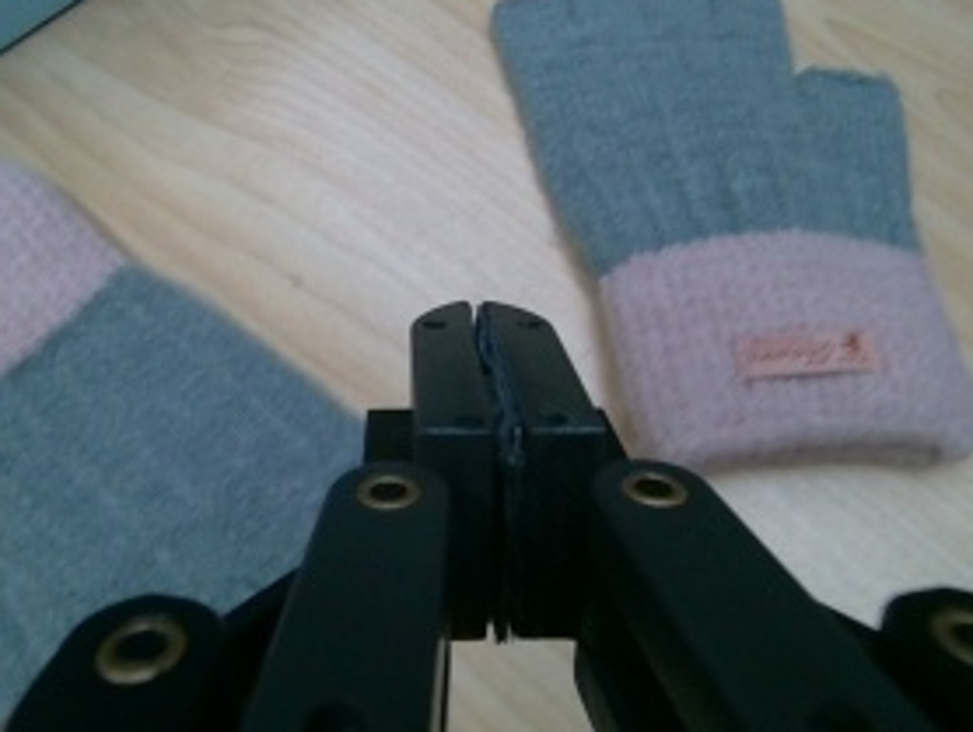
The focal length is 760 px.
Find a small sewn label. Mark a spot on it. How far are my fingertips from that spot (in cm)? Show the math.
Where the fingertips would meet: at (471, 355), depth ≈ 11.2 cm
Small sewn label: at (792, 355), depth ≈ 17.5 cm
Ahead = object depth - fingertip depth = 17.5 - 11.2 = 6.3 cm
Right of the fingertips ≈ 7.9 cm
Down from the fingertips ≈ 0.4 cm
Distance = √(ahead² + right² + down²) = √(6.3² + 7.9² + 0.4²) = 10.1 cm
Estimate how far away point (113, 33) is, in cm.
23.9
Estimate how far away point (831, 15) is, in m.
0.242
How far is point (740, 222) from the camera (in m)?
0.194
